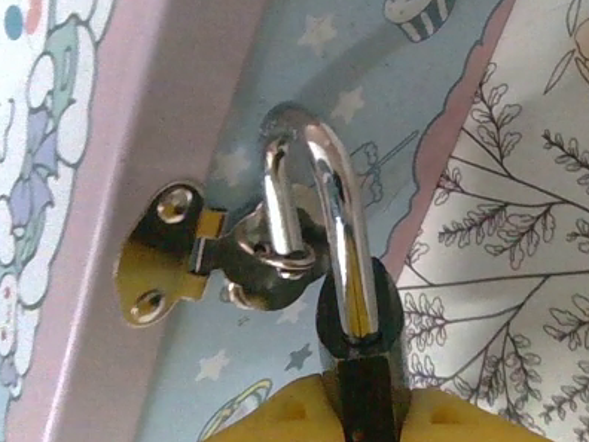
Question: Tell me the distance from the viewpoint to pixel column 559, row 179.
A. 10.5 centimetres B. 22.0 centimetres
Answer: A.

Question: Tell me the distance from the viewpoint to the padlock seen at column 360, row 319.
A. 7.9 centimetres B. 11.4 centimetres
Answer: A.

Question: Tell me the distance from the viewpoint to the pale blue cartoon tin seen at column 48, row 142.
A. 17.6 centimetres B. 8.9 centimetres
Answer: B.

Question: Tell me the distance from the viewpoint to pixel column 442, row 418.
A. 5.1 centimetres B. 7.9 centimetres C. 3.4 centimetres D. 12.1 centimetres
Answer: B.

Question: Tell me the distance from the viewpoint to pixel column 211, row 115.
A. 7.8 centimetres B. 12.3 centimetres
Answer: A.

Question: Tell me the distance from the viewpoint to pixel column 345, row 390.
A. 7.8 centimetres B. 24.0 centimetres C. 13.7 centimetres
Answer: A.

